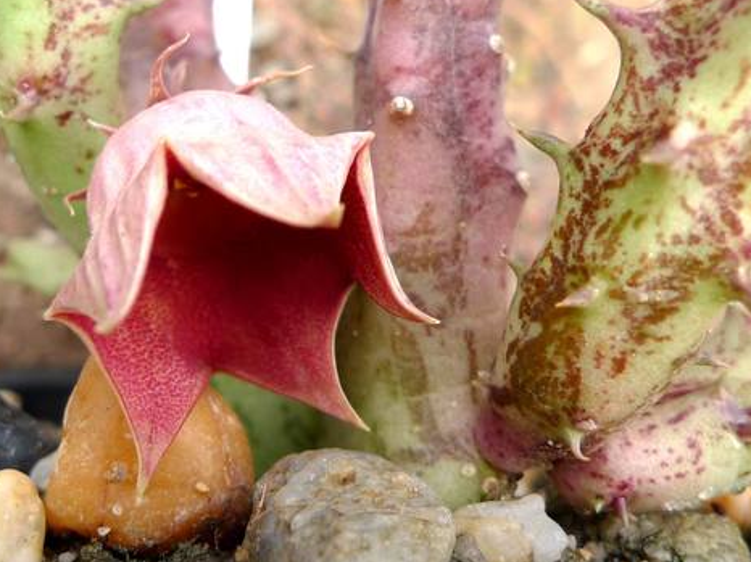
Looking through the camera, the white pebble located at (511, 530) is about 15.6 cm away.
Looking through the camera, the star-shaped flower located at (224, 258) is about 15.0 cm away.
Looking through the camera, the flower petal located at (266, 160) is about 13.4 cm away.
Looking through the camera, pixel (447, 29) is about 15.8 cm away.
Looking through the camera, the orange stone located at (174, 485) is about 15.5 cm away.
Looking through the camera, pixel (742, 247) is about 13.9 cm away.
